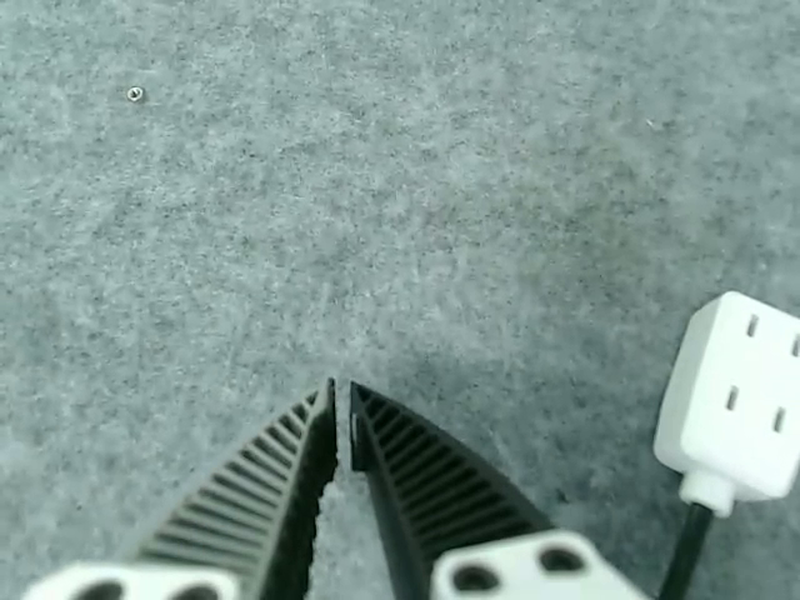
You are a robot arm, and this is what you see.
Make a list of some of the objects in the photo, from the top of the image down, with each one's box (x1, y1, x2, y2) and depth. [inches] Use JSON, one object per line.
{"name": "small metal nut", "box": [126, 86, 145, 102], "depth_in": 7.6}
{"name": "white power strip", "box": [654, 292, 800, 518], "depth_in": 5.5}
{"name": "white power strip", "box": [431, 530, 646, 600], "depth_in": 2.9}

